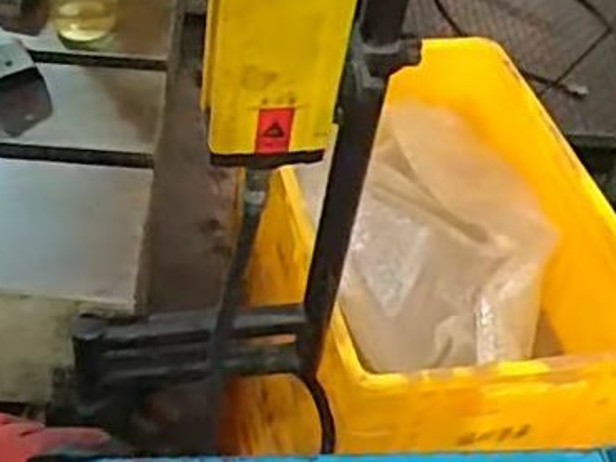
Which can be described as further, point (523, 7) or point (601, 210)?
point (523, 7)

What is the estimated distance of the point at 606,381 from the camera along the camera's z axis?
0.880m

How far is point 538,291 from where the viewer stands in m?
1.046

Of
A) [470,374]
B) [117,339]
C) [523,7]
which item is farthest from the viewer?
[523,7]

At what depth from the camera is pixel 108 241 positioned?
2.518ft

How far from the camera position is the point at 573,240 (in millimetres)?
1055

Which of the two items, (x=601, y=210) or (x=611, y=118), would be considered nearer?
(x=601, y=210)

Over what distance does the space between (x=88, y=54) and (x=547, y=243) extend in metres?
0.547

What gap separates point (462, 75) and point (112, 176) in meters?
0.511

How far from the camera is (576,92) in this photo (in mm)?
2294

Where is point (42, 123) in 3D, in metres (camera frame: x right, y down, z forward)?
(-0.254, -0.102, 0.865)

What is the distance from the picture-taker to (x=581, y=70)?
2224mm

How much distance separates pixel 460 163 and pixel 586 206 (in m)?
0.151

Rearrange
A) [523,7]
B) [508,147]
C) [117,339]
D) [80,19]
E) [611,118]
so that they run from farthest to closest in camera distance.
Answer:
[523,7] → [611,118] → [508,147] → [80,19] → [117,339]

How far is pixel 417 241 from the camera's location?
100.6 cm

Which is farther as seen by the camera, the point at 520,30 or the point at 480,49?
the point at 520,30

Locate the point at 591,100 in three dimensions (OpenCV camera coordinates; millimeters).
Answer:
(677, -313, 2276)

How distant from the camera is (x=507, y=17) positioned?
2.815 m

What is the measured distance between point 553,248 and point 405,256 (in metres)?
0.176

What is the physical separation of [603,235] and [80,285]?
58.4 centimetres

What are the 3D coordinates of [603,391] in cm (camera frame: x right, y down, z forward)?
(27.2, 14.8, 88.9)

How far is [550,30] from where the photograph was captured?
9.311 ft

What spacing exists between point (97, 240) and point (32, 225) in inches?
2.33
